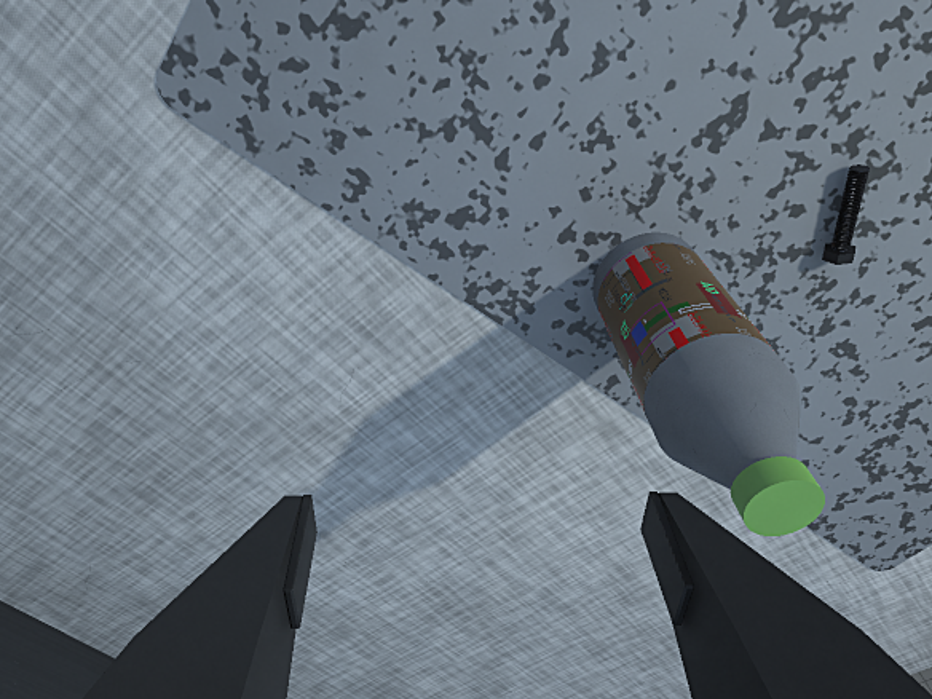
If the hand keeps moving straight where it points, how far until the fingertips are level with the bottle?
Options: 0.129 m | 0.065 m
Answer:
0.129 m
Depth reading at the bolt?
Options: 0.191 m | 0.753 m | 0.379 m | 0.096 m
Answer:
0.379 m
Give the along-axis distance from the fingertip plane to the surface at (332,42).
Options: 0.261 m | 0.177 m
Answer:
0.261 m
Give the horizontal offset in the image from the fingertips to the bottle.
Options: right by 0.106 m | left by 0.106 m
Answer:
right by 0.106 m
